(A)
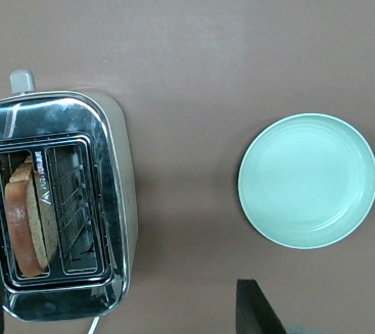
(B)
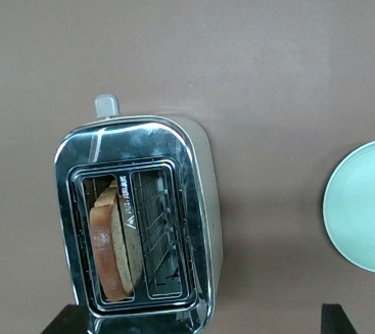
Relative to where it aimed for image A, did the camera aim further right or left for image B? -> left
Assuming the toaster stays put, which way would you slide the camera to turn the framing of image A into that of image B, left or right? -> left
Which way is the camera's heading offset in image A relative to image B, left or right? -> right
